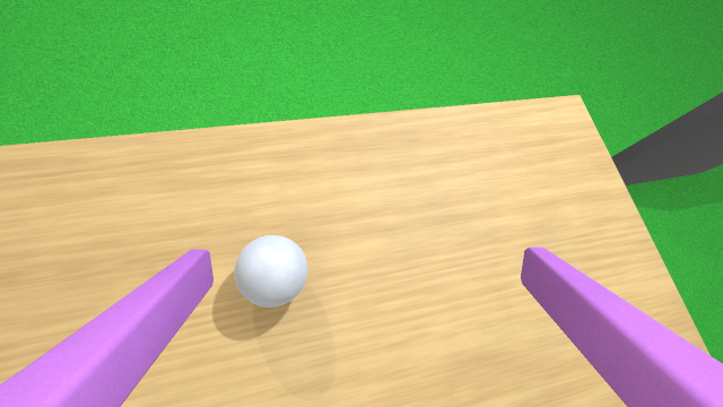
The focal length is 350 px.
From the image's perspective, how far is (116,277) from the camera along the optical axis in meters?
0.34

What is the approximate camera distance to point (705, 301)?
143.7cm

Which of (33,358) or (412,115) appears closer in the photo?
(33,358)

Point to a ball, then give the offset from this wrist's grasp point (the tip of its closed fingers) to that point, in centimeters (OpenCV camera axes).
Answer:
(271, 270), offset (-7.9, 3.6, 17.7)

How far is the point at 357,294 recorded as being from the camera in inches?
14.52

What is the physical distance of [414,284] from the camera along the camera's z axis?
383 millimetres

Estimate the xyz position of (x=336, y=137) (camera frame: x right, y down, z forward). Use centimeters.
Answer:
(-3.1, -8.1, 43.3)

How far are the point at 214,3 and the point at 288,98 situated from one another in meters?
0.59

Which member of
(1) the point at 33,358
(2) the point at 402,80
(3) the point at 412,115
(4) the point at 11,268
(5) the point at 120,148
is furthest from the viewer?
(2) the point at 402,80

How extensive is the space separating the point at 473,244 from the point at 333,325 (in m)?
0.18

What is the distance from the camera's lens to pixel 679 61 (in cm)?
196.8

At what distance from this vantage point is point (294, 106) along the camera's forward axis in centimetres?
144.7

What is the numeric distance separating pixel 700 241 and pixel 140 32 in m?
2.56

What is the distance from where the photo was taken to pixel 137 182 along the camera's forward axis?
1.224ft

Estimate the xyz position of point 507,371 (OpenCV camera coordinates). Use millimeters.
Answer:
(152, 175, 366)

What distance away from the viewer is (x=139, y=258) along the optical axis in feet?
1.14

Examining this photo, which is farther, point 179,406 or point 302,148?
point 302,148

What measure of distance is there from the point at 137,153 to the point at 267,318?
0.23 metres
